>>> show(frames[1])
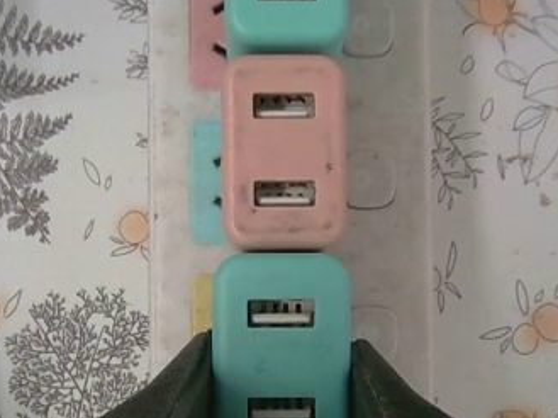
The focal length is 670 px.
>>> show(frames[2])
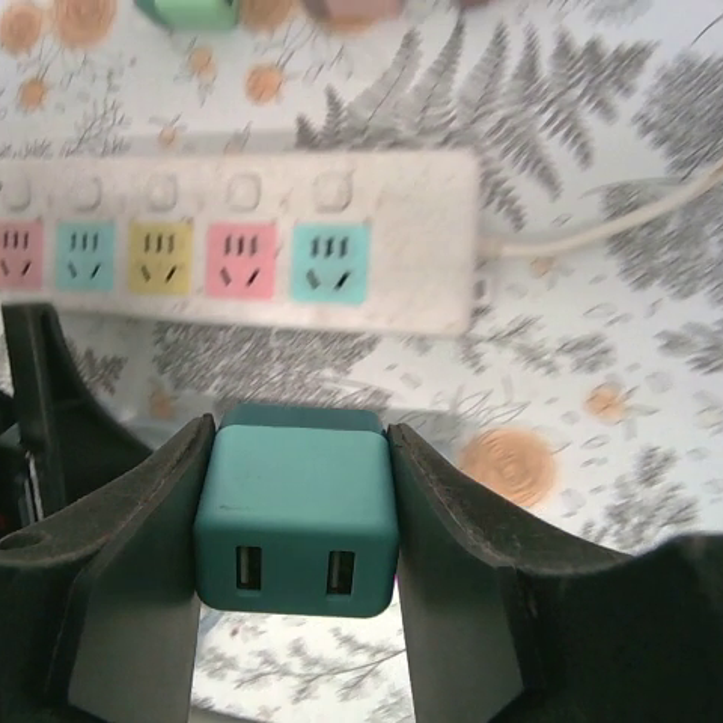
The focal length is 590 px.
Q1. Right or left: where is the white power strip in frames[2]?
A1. left

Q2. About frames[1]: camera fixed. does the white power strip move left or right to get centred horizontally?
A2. left

